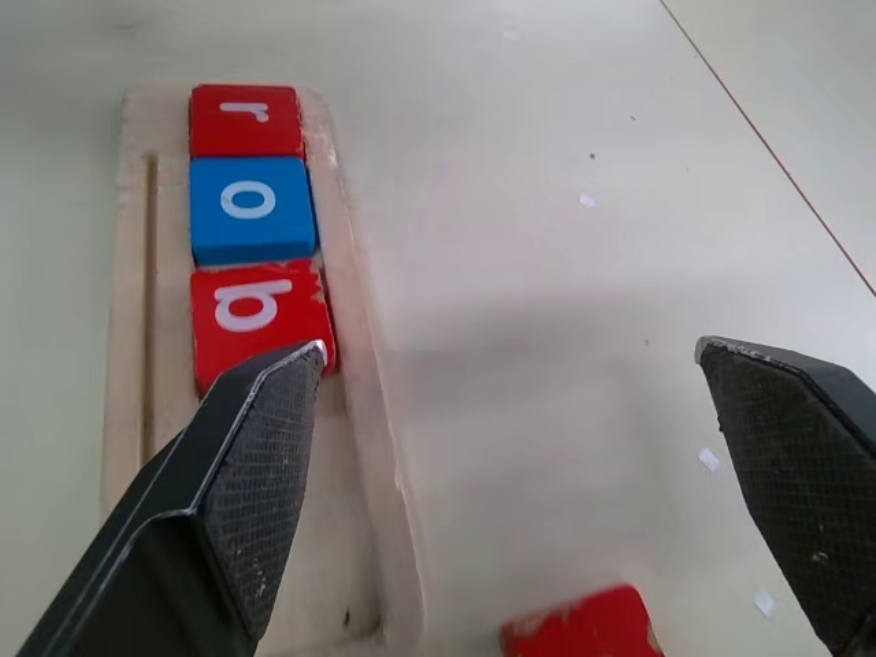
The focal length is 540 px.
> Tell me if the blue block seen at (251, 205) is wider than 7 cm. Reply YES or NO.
NO
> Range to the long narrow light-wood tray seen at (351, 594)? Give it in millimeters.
Maybe 108 mm.
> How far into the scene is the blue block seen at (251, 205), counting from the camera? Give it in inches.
Estimated at 5.7 in.
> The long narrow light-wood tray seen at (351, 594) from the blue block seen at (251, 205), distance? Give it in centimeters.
9.9 cm or so.
